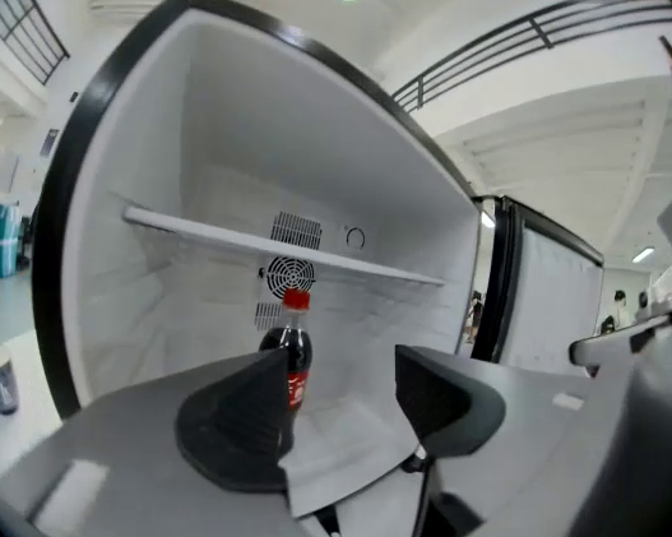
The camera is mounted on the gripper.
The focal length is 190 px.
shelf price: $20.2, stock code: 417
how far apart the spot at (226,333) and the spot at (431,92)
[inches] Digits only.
108.3
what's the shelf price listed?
$20.2
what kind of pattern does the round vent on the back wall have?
it has a pattern of dark slots arranged in concentric rings.
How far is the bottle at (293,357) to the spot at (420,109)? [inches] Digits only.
97.5
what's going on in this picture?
a gripper is reaching into an open white fridge-like compartment where a bottle of dark soda with a red cap is standing.
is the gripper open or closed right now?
it's open
